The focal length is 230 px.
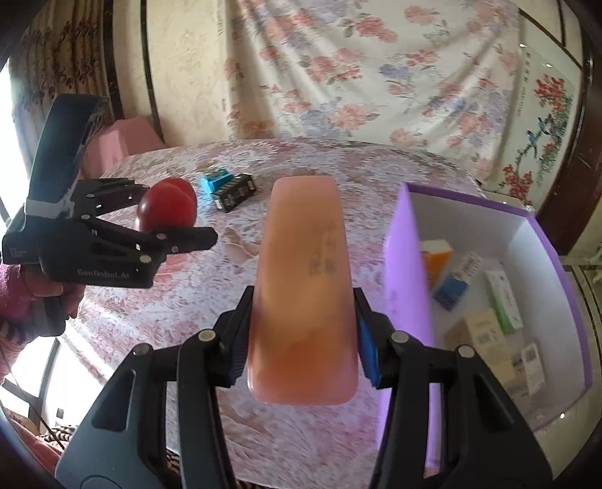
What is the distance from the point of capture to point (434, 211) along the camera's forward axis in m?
0.280

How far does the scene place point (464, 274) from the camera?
10.32 inches

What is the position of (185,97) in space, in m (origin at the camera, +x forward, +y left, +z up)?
(0.857, 0.569, 0.654)

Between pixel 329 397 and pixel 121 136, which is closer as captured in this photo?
pixel 329 397

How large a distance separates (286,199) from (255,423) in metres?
0.217

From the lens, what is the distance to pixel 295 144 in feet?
2.128

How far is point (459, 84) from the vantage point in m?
0.602

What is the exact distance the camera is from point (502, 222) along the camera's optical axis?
10.23 inches

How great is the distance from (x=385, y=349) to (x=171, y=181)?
0.179m

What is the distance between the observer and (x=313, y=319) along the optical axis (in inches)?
3.65

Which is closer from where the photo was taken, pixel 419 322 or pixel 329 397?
pixel 329 397

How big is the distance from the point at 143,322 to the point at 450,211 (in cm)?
45.2

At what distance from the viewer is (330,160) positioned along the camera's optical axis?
0.564 metres

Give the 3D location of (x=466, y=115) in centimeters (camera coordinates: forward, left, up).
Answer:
(67.9, -65.8, 48.3)

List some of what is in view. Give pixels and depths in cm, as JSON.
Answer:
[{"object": "long orange block", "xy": [304, 285], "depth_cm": 10.4}, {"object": "purple box", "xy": [406, 285], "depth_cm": 19.7}]

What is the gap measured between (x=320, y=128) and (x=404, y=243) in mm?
747

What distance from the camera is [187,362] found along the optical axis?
0.060 m

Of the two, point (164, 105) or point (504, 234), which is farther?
point (164, 105)
